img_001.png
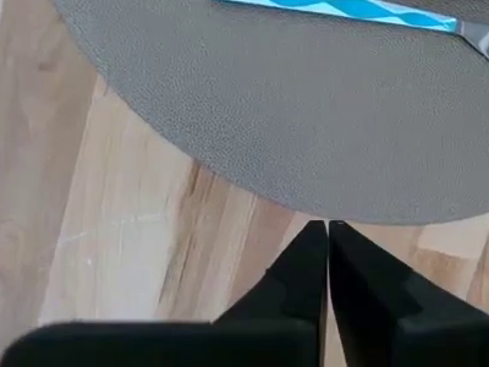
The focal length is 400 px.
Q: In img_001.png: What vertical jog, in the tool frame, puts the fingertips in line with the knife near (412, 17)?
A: Aligning the fingers with the knife near (412, 17), as seen in the wrist camera, takes a vertical move of 6.0 centimeters up.
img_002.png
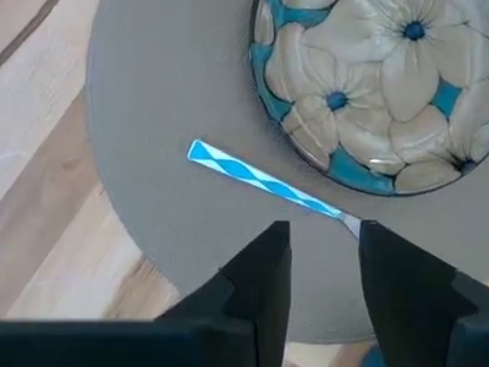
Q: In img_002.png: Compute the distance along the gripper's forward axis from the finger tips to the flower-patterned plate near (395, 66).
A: Along where the gripper points, the separation between its tips and the flower-patterned plate near (395, 66) is 21.9 centimeters.
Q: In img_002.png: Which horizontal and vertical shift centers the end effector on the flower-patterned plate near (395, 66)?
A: For the TCP to aim directly at the flower-patterned plate near (395, 66), the required in-plane correction is 7.1 centimeters right and 2.7 centimeters up.
